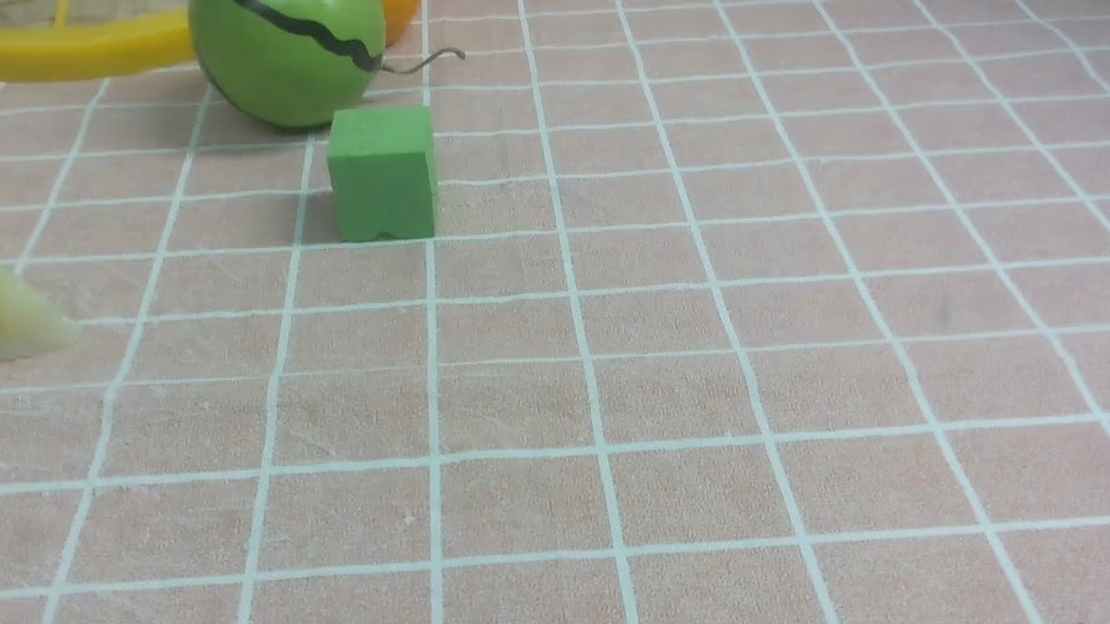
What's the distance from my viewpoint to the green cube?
39.1 centimeters
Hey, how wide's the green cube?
3.6 centimeters
